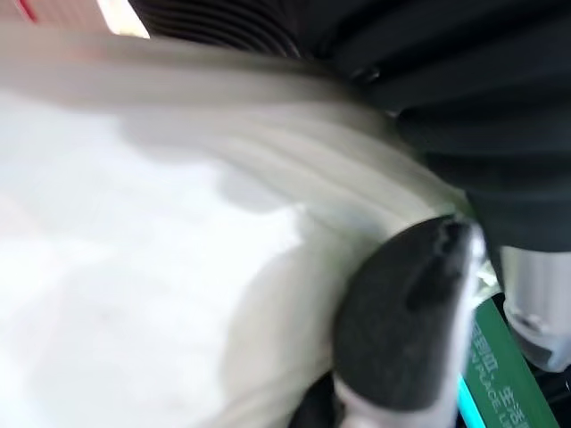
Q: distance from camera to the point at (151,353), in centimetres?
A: 7.6 cm
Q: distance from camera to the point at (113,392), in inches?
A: 2.9 in
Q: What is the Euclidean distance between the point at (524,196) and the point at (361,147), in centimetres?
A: 4.0 cm
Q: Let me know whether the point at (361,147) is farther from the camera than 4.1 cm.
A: yes
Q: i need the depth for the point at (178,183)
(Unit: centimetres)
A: 8.4 cm
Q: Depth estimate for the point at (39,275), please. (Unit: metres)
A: 0.072 m
